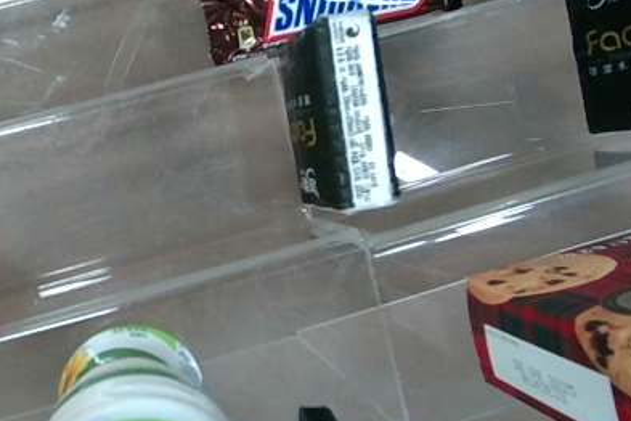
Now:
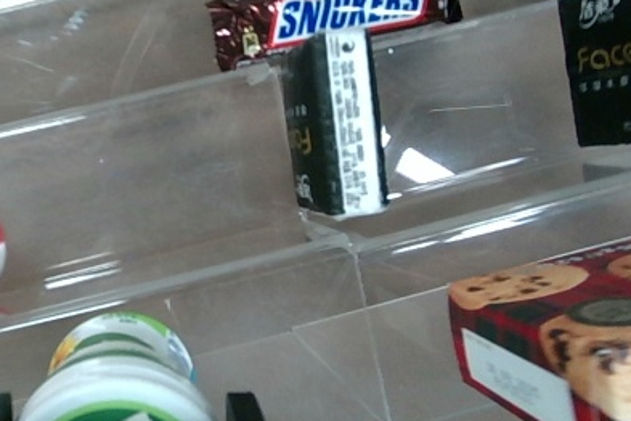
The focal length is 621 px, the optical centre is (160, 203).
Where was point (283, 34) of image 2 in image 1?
[279, 26]
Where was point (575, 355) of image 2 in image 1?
[617, 348]
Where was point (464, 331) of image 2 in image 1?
[486, 327]
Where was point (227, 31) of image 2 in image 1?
[221, 25]
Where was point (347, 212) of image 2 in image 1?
[357, 206]
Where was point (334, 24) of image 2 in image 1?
[333, 14]
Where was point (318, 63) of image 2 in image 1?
[322, 49]
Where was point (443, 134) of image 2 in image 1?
[446, 126]
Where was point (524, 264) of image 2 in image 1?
[544, 255]
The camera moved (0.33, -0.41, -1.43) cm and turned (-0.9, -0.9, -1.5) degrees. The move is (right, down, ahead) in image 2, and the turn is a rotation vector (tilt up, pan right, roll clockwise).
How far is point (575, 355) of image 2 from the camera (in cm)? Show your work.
Same point in image 1: (617, 348)
Lens distortion: too large to triangulate
Estimated depth: about 16.9 cm
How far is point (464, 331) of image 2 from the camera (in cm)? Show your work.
Same point in image 1: (486, 327)
Lens distortion: small
Without the rotation = (486, 327) rotated by (0.9, 0.9, 1.5) degrees = (494, 327)
Parallax in x = 494 - 464 = 30 px
Pixels from centre = 494 - 160 = 334 px
Depth = (focal length * move right - pixels from centre * move ahead) / parallax = (621 * 0.33 - 334 * (-1.43)) / 30 = (204.93 - (-477.62)) / 30 = 682.55 / 30 = 22.8 cm
